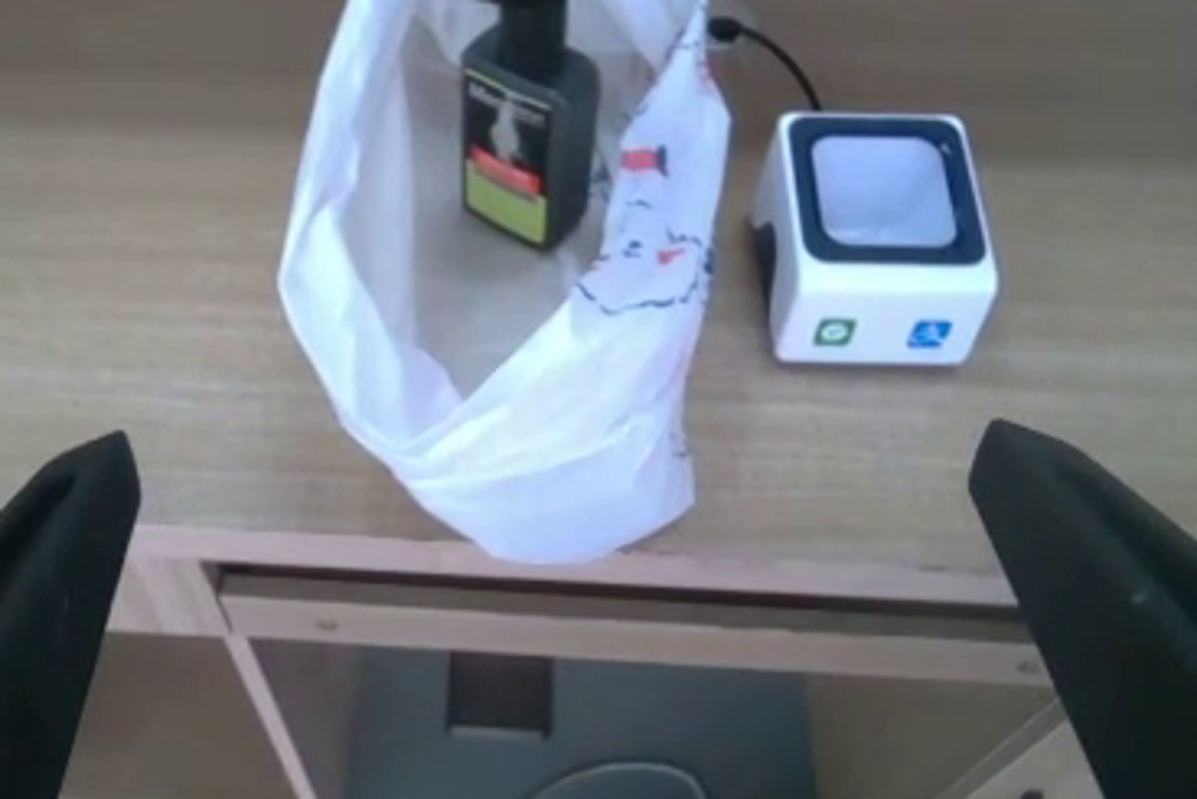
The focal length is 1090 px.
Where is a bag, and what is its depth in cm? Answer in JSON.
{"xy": [562, 379], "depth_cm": 39.6}
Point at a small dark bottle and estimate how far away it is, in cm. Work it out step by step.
Position in the image: (533, 83)
Edges: (465, 111), (596, 108)
Apparent size = √((596 − 465)² + (111 − 108)²) = 131 px
Real size ≈ 6.3 cm
Distance from the camera = focal length × real size ÷ apparent size = 1090 × 6.3 ÷ 131 = 52.4 cm
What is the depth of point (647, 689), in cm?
120.0
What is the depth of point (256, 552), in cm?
49.7
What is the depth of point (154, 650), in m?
1.10
